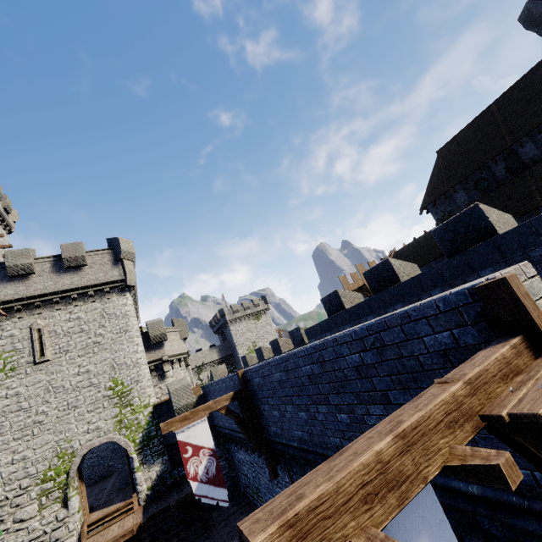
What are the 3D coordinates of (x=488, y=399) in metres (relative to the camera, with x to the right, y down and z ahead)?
(1.74, 1.03, 2.18)

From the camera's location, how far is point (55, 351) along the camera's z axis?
57.4 ft

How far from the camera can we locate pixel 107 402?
1744cm

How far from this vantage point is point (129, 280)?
20719mm

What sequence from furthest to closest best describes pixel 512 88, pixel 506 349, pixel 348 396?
pixel 512 88 > pixel 348 396 > pixel 506 349

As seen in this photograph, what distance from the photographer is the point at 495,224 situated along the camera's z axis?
6543mm

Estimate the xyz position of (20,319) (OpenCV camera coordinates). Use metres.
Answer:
(-16.15, 3.14, 17.48)

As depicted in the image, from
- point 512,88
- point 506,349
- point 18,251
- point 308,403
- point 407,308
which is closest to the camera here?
point 506,349

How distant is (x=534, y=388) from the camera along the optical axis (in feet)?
6.91

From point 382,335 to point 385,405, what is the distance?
1337mm

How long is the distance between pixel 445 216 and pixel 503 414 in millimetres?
33592

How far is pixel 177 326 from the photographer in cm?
2678

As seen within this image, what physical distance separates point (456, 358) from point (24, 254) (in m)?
24.2

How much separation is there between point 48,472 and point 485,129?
4343 centimetres

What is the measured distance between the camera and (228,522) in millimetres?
14477

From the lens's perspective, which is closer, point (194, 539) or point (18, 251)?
point (194, 539)

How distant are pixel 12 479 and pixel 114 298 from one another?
11.0m

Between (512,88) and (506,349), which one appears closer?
(506,349)

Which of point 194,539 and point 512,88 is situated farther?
point 512,88

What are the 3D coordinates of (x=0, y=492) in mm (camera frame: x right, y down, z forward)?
(-14087, 11530, 14109)

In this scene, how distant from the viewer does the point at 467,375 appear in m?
2.22

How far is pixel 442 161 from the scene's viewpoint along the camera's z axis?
101 feet

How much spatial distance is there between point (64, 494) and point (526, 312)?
72.7ft
